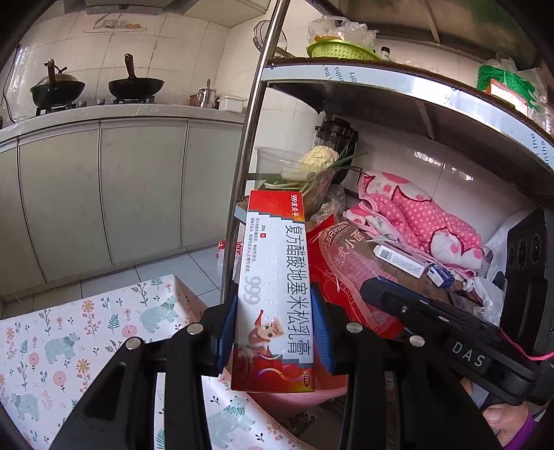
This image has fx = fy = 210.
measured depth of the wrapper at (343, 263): 7 inches
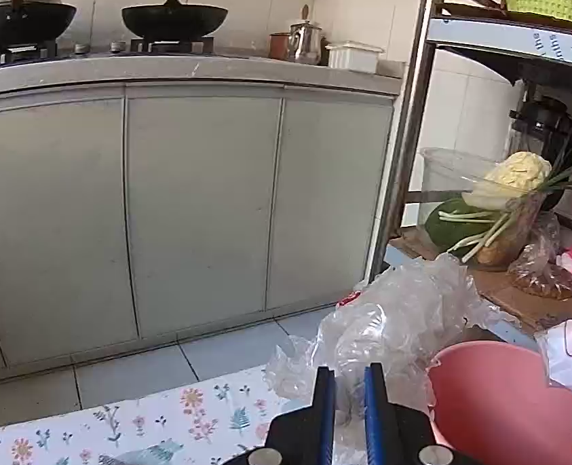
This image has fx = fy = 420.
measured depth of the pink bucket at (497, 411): 17 inches
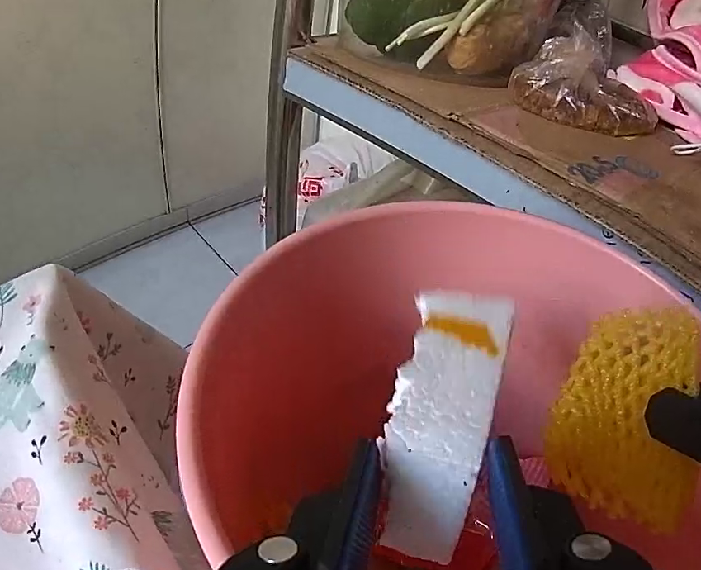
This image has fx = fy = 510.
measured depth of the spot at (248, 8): 33 inches
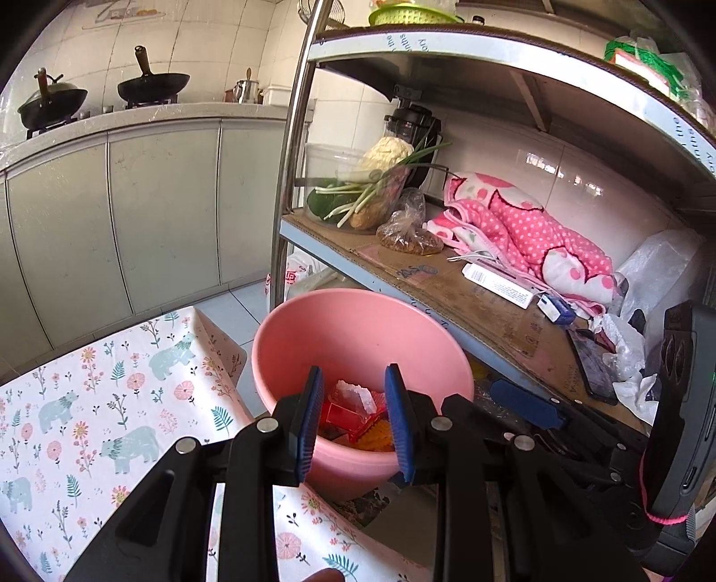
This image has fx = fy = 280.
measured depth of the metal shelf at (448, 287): 16 inches
